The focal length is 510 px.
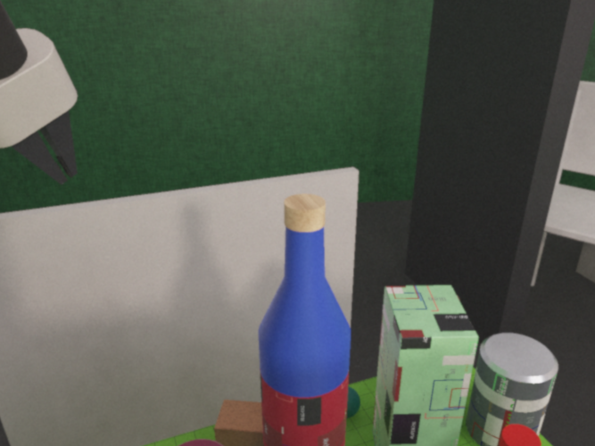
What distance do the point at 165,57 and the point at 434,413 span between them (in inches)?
94.27

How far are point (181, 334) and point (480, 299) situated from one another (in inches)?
47.50

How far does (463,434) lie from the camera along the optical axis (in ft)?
1.785

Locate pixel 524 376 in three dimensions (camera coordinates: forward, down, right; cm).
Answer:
(47.0, 14.6, 21.5)

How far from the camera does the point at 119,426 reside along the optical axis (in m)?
0.931

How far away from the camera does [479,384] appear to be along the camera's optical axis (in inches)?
20.02

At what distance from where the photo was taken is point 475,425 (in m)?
0.524

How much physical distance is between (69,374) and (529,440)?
0.727 meters

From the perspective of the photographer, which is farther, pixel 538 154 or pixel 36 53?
pixel 538 154

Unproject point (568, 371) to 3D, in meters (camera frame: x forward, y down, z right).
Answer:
(1.658, 0.497, 0.909)

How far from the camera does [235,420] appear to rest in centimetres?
51.6

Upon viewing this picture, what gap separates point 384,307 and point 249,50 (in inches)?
89.54

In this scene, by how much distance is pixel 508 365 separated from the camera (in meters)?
0.484

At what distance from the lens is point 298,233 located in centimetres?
36.1

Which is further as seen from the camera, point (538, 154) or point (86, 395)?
point (538, 154)

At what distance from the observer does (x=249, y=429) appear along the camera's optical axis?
1.659 feet
